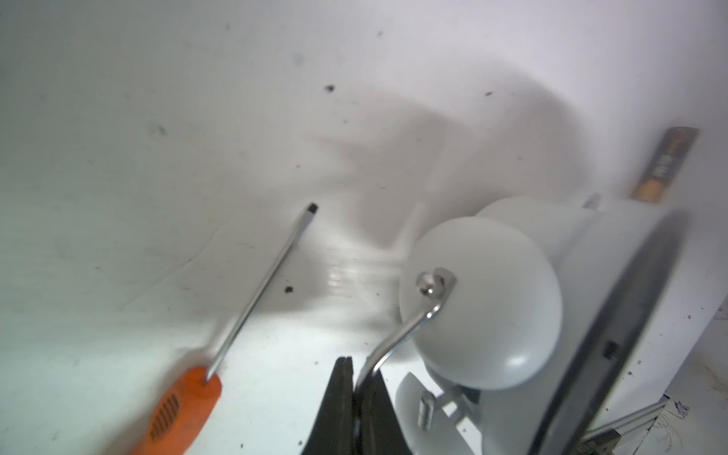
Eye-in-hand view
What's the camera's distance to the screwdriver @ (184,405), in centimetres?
Somewhere near 8.9 centimetres.
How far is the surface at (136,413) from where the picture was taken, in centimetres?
The surface at (136,413) sits about 9.7 centimetres away.
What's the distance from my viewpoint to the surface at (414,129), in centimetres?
10.0 centimetres or so.
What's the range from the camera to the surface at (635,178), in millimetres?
It's about 177 millimetres away.
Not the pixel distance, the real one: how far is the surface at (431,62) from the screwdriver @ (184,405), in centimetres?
14.5 centimetres or so.
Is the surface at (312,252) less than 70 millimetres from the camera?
no
